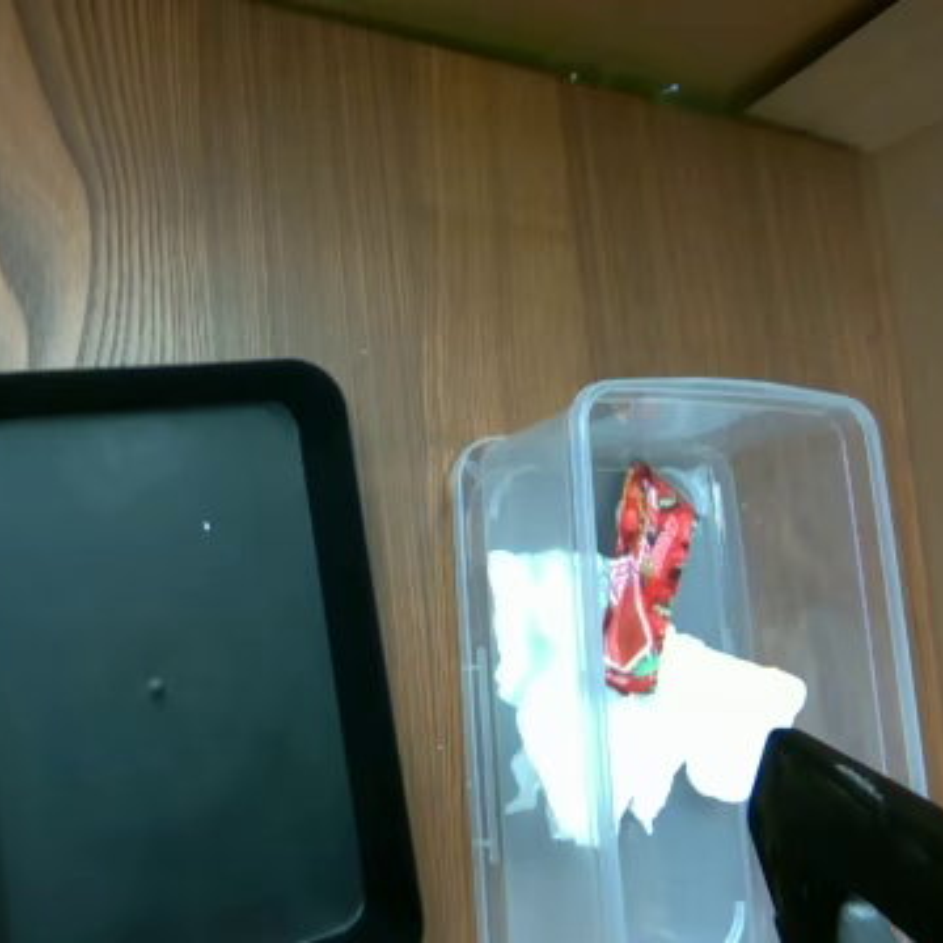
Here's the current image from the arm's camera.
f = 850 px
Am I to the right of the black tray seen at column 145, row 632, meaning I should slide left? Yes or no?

yes

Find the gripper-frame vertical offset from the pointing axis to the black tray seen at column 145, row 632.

down 15.6 centimetres

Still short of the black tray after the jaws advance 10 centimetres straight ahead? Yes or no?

yes

